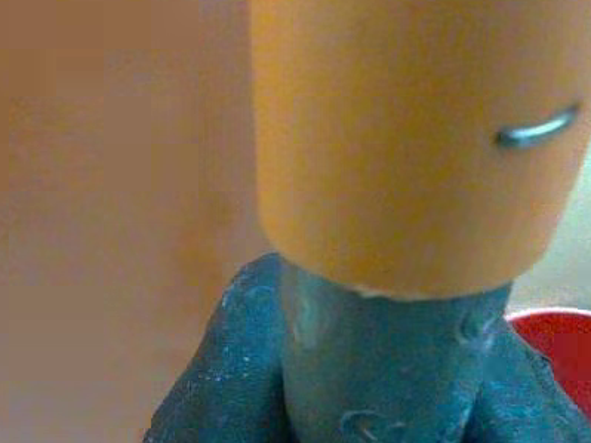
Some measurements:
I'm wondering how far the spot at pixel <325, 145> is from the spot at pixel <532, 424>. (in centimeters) approx 3.6 cm
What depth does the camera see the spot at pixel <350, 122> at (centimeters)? Roughly 4.8 cm.
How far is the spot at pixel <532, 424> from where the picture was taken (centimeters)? It's roughly 6.0 cm from the lens.
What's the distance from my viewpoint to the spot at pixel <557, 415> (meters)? Roughly 0.061 m from the viewpoint.
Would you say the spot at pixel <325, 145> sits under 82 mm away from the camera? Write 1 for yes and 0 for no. 1
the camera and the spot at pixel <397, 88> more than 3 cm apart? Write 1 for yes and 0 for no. 1
